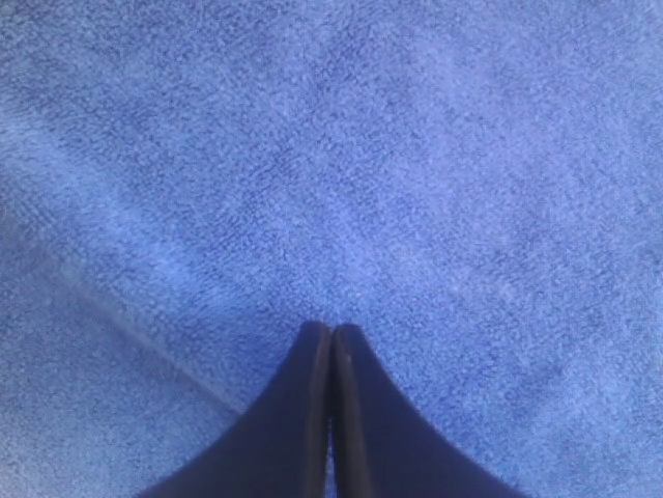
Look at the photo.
Tell me: pixel (312,30) or pixel (404,447), which is nearer the camera? -> Pixel (404,447)
Give me the direct distance from pixel (404,447) to pixel (592,106). Use cm. -> Approximately 10.5 centimetres
Pixel (454,452) is how far from the camera? Use cm. -> Approximately 7.0 centimetres
What is the direct line distance between pixel (454,452) and pixel (378,233)? Use cm. -> Approximately 6.5 centimetres
In this image, is pixel (378,233) over 30 centimetres away from the camera? -> No
Camera-to-pixel (509,23) range? Use cm. -> Approximately 12.9 centimetres
